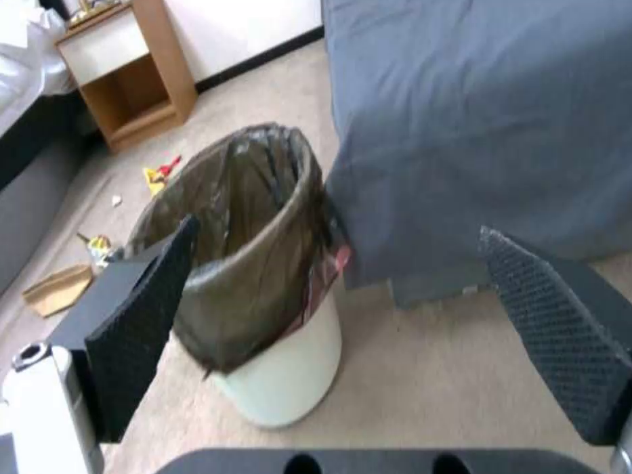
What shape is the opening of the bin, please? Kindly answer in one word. Round
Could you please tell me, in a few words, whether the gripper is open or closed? It is open.
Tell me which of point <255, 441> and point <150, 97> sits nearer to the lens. point <255, 441>
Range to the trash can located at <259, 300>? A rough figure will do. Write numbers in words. thirty-five centimetres
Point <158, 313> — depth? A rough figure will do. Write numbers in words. nine centimetres
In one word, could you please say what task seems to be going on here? Cleaning
